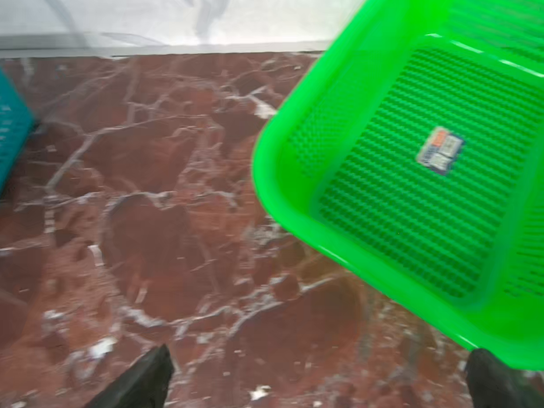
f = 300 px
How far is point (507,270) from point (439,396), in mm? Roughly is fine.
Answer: 121 mm.
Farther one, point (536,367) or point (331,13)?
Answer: Point (331,13).
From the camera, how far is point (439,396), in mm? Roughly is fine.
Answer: 241 mm.
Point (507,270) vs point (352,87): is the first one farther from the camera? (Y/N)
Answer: N.
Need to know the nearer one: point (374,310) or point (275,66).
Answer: Point (374,310).
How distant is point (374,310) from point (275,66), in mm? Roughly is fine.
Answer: 324 mm.
